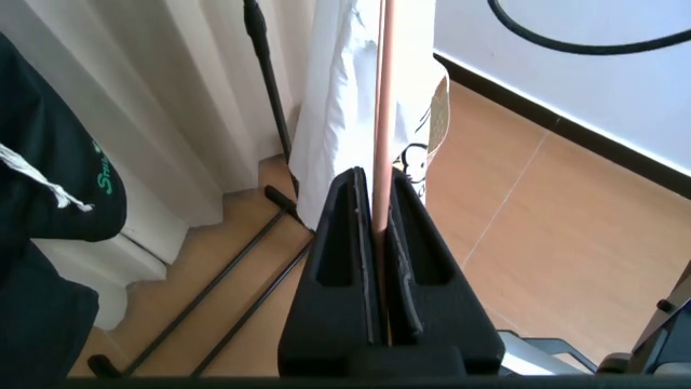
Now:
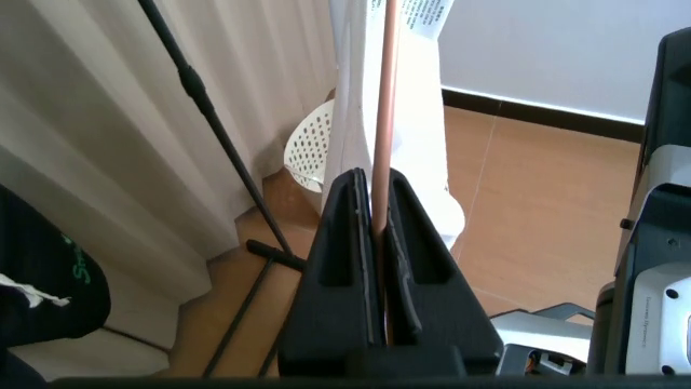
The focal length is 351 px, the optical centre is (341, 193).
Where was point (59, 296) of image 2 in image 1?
[84, 202]
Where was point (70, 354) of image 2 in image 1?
[83, 248]
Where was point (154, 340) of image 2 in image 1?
[159, 255]
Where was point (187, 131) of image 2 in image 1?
[236, 63]
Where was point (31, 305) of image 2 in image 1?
[59, 205]
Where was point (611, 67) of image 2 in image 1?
out of view
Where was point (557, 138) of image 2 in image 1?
[606, 171]
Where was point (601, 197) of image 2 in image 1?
[631, 244]
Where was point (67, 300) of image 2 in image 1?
[90, 207]
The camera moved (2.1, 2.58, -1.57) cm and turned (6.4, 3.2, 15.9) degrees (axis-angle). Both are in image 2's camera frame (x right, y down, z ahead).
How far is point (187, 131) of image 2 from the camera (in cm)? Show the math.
In image 1: (236, 63)
Lens distortion: small
Without the rotation = (236, 63) rotated by (-6.4, -3.2, -15.9) degrees = (192, 139)
Disparity in y = 139 - 131 = 8 px, too small to triangulate
Depth ~ 97.0 cm
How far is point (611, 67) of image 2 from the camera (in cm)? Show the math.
In image 1: out of view, so can't triangulate
Depth ~ 117.0 cm
